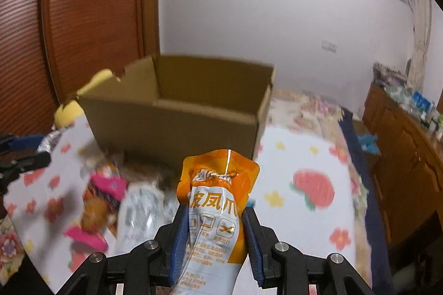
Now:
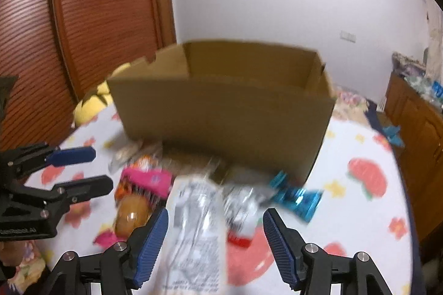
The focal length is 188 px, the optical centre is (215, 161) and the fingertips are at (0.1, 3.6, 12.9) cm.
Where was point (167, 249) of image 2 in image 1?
[119, 243]
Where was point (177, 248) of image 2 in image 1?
[126, 242]
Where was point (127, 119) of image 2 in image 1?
[96, 131]
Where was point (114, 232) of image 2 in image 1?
[81, 227]
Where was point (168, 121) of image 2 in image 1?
[127, 135]
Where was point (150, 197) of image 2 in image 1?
[110, 200]
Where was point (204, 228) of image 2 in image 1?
[147, 227]
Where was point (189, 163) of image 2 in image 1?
[143, 173]
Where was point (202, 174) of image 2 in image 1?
[150, 183]
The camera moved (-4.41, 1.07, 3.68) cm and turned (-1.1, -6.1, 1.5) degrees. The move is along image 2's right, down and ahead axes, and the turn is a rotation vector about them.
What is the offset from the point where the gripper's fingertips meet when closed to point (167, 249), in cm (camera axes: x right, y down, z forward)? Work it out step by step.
Match in image 1: (119, 243)
Lens distortion: too large to triangulate
Depth ≈ 16.4 cm
Right of the camera ≈ -4.7 cm
Down from the camera ≈ 8.5 cm
Offset = (right, down, depth) − fingertips = (-4.7, 8.5, 16.4) − (0.1, 3.6, 12.9) = (-4.8, 4.9, 3.5) cm
Would the fingertips close on that exact spot? no
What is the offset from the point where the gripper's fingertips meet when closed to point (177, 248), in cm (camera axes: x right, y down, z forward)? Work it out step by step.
Match in image 1: (126, 242)
Lens distortion: too large to triangulate
Depth ≈ 15.9 cm
Right of the camera ≈ -3.5 cm
Down from the camera ≈ 8.1 cm
Offset = (right, down, depth) − fingertips = (-3.5, 8.1, 15.9) − (0.1, 3.6, 12.9) = (-3.6, 4.5, 3.0) cm
Would the fingertips close on that exact spot? no
